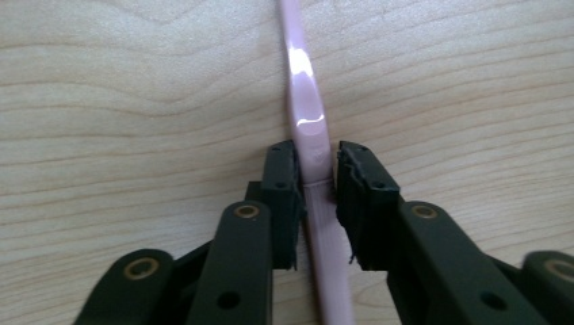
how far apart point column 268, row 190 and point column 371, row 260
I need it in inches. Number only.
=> 1.3
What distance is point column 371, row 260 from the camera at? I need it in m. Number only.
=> 0.078
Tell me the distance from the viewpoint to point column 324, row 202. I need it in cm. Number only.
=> 9.3
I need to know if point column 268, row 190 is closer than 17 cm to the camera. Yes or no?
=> Yes
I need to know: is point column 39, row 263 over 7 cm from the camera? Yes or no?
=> Yes
